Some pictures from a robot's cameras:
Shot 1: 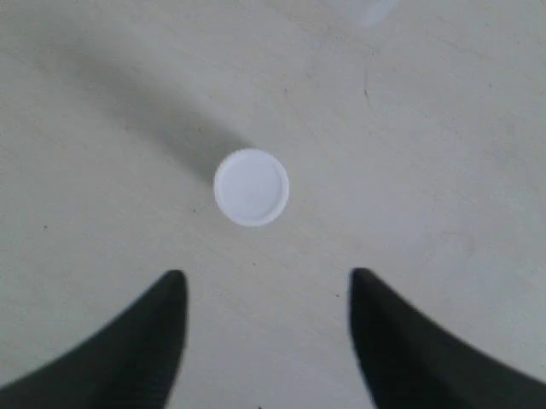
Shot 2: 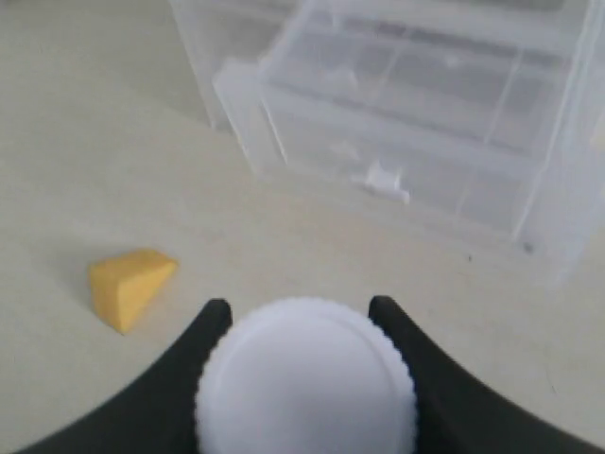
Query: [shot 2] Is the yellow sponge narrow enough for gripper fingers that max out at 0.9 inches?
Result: No.
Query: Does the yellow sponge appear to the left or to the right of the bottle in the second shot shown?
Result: left
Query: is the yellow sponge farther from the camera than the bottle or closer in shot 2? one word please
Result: farther
